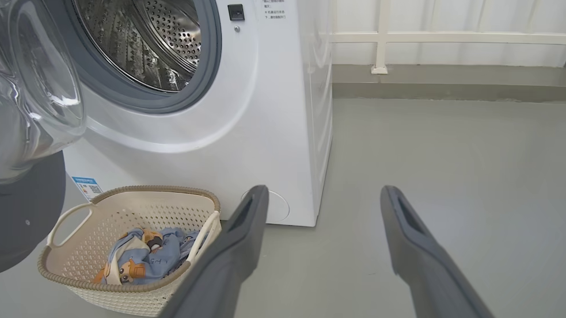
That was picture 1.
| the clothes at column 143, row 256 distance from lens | 51.4 centimeters |
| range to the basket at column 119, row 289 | 42.7 centimeters |
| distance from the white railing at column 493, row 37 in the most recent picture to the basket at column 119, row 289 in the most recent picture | 131.6 centimeters |
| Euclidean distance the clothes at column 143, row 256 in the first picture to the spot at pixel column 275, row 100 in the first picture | 34.6 centimeters |
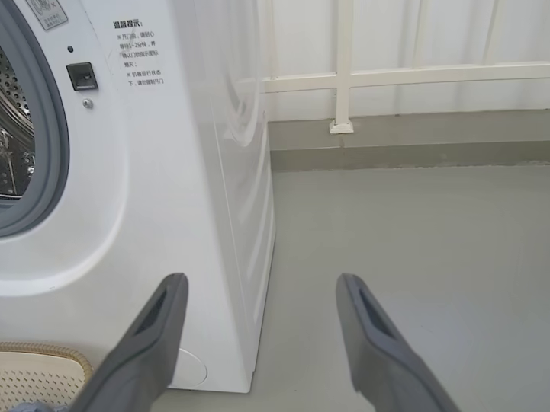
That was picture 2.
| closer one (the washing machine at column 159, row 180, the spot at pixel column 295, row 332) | the washing machine at column 159, row 180 |
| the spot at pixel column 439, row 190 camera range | 97.5 centimeters |
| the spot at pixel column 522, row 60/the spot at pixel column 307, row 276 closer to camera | the spot at pixel column 307, row 276 |
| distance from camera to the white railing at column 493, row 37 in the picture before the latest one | 96.6 centimeters |
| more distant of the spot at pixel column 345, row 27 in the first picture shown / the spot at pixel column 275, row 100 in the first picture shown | the spot at pixel column 345, row 27 in the first picture shown |
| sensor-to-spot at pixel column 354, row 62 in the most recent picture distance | 106.6 centimeters |
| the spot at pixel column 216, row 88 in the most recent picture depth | 34.9 centimeters |
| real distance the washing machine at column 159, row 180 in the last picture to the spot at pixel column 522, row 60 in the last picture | 108.4 centimeters |
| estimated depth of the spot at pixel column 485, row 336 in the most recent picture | 58.8 centimeters |
